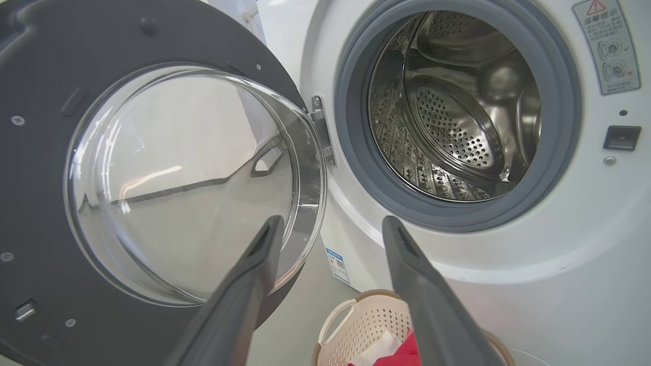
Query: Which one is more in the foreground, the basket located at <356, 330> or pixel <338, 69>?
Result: pixel <338, 69>
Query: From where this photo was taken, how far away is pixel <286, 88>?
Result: about 39.0 cm
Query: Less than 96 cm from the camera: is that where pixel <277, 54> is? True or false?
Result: true
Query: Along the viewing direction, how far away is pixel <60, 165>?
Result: about 18.5 cm
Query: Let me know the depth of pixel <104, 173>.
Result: about 21.3 cm
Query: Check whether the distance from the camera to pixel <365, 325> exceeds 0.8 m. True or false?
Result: false
